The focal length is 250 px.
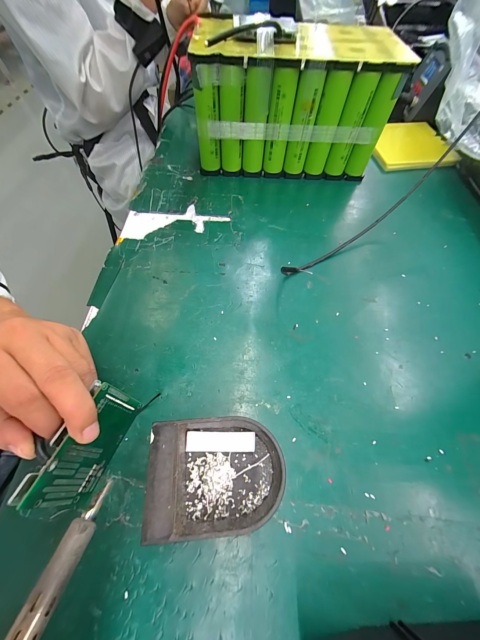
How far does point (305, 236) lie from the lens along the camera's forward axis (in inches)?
13.76

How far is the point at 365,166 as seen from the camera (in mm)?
407

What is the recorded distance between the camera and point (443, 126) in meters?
0.33

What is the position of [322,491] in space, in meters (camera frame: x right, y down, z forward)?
(0.067, 0.139, 0.200)

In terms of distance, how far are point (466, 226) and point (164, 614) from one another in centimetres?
54.9

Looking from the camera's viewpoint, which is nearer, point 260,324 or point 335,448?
point 335,448

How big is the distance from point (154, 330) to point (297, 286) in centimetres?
17.6

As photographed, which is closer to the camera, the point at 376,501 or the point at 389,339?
the point at 376,501

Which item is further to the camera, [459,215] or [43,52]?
[43,52]

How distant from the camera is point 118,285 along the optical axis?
0.965 feet

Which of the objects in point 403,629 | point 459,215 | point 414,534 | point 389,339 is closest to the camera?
point 403,629

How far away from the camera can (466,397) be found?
0.797 feet

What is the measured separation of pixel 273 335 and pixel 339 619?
8.35 inches

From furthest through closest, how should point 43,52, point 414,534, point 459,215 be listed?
point 43,52
point 459,215
point 414,534

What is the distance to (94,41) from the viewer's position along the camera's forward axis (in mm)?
447

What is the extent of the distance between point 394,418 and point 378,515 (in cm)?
8.0

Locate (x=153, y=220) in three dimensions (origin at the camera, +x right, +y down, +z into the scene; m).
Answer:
(-0.126, -0.143, 0.357)

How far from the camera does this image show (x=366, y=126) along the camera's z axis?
0.36 m

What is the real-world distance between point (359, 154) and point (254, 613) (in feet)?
1.77

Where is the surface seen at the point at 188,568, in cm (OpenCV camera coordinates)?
(-3.7, 17.7, 17.6)

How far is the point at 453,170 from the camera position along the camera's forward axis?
455mm

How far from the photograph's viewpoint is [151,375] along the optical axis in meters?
0.24

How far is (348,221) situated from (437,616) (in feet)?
1.33
